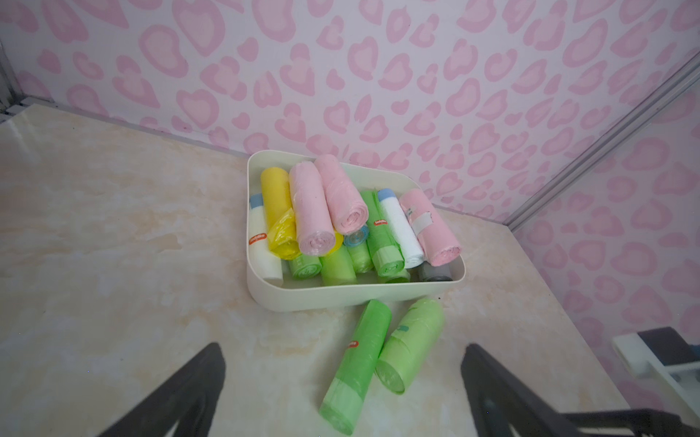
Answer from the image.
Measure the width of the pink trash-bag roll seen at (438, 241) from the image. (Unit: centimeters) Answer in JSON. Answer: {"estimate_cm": 4.9}
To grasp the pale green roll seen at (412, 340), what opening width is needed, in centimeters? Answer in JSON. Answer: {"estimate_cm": 5.4}
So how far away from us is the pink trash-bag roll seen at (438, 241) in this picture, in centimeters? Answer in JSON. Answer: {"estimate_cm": 37.8}
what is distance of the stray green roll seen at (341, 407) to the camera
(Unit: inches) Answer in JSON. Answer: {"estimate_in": 10.1}
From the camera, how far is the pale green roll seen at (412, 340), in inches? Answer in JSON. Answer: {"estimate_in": 12.8}
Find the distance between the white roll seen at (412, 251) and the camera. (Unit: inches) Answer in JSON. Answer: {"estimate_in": 15.3}
